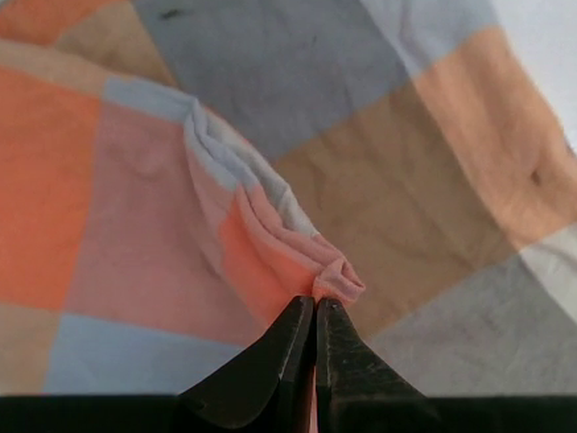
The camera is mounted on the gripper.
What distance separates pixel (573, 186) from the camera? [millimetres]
roughly 242 mm
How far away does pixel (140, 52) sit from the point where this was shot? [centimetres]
roughly 27 cm
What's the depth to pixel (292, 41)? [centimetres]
roughly 27 cm
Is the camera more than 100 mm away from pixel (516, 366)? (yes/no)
yes
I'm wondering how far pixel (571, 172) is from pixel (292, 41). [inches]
roughly 6 in
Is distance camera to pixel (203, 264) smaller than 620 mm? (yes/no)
yes
